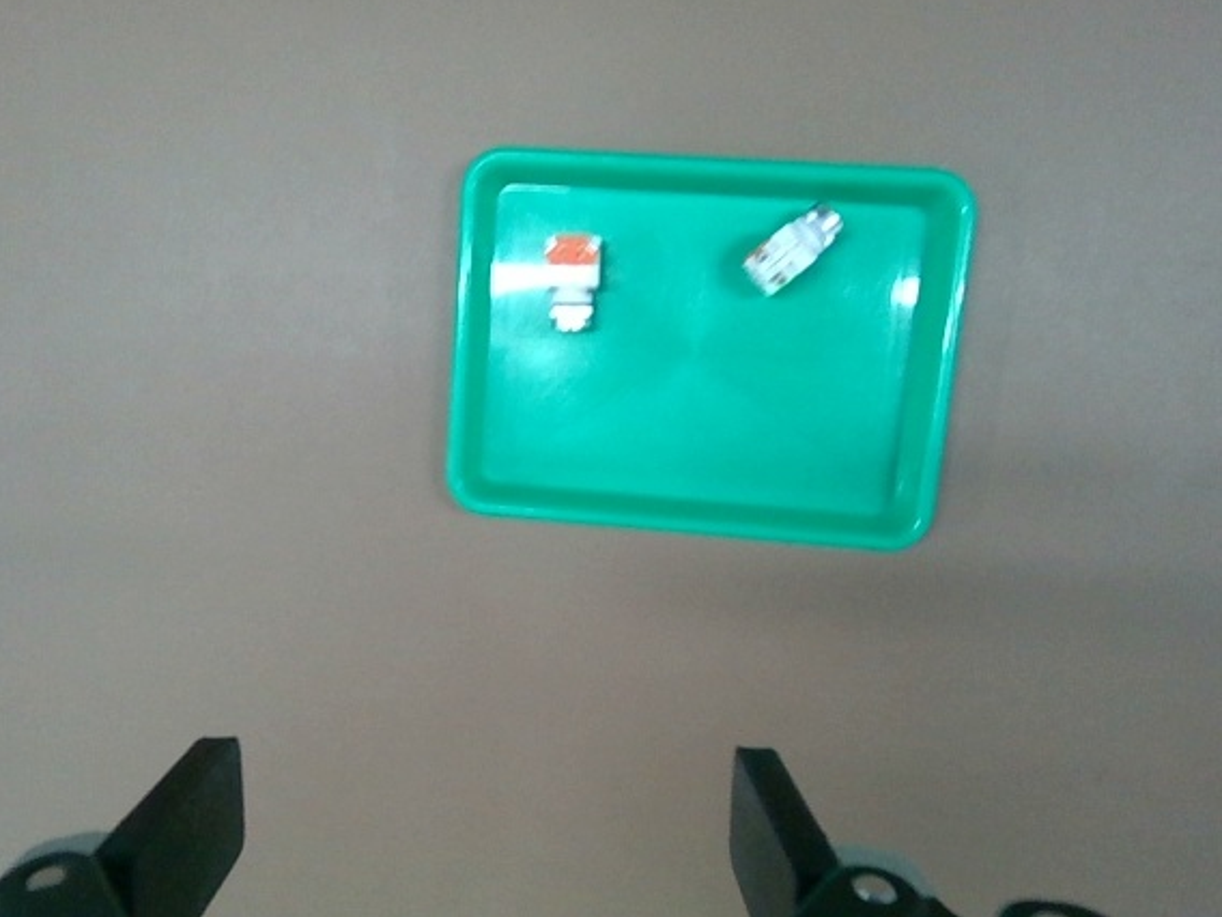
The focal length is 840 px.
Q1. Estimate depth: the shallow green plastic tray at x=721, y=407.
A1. 592 millimetres

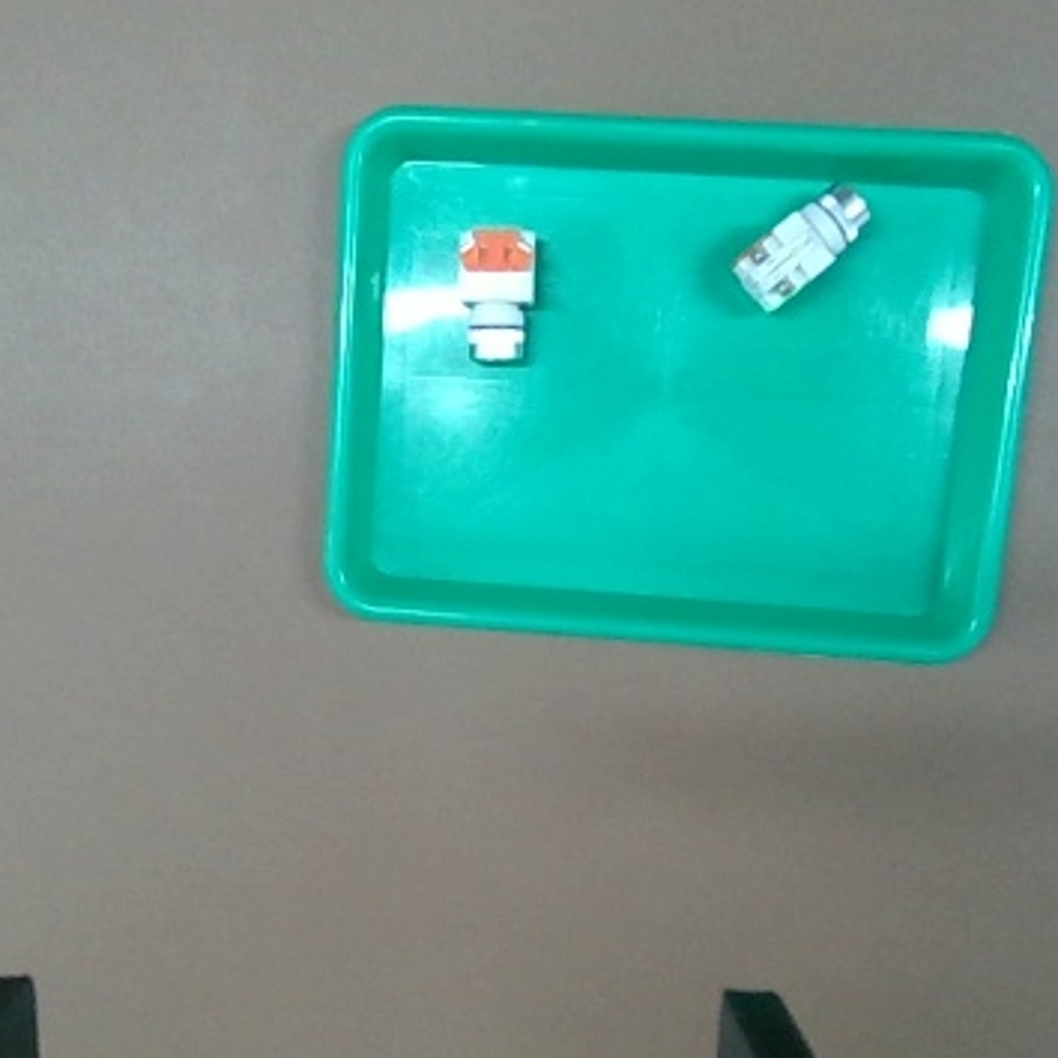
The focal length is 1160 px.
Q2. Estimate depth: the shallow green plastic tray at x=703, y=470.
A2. 596 millimetres

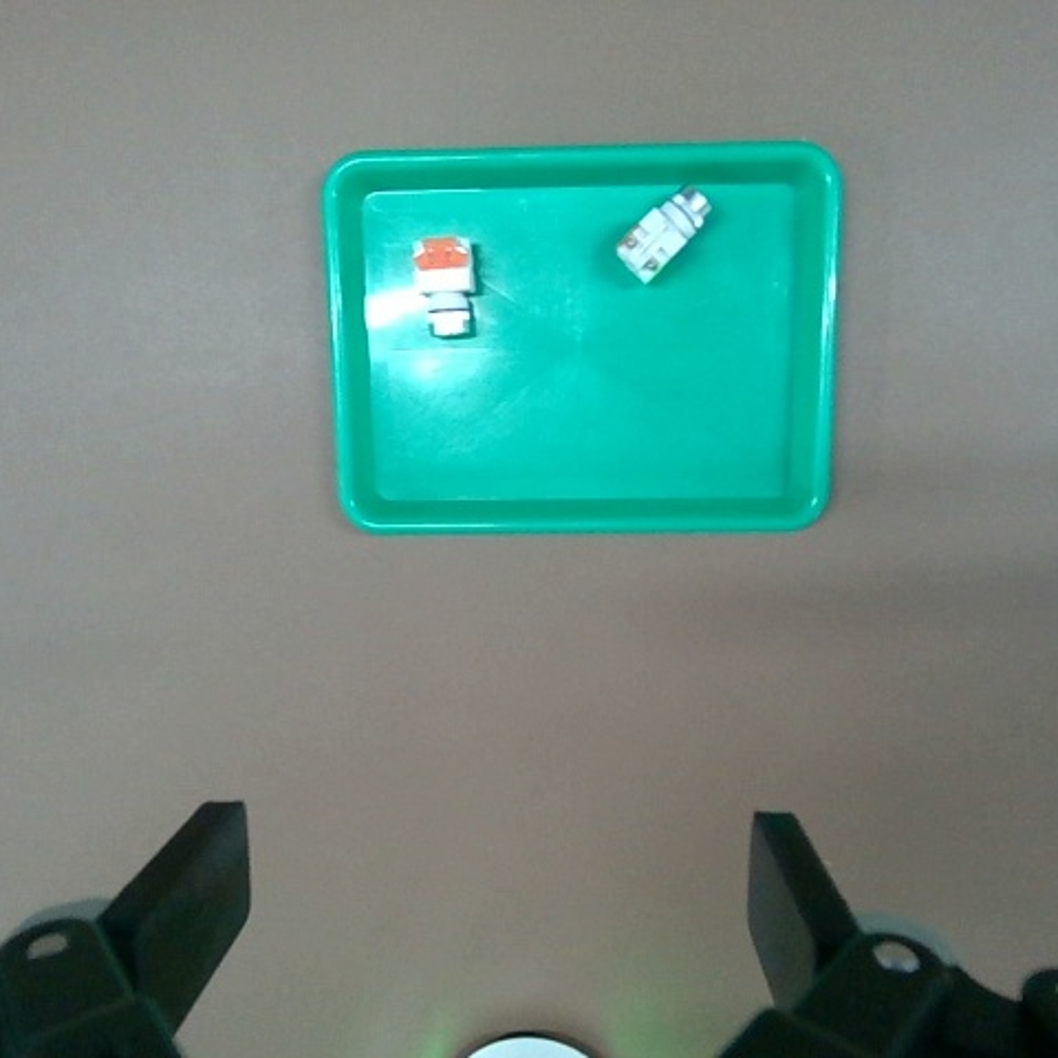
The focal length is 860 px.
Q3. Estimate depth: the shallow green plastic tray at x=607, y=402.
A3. 597 millimetres

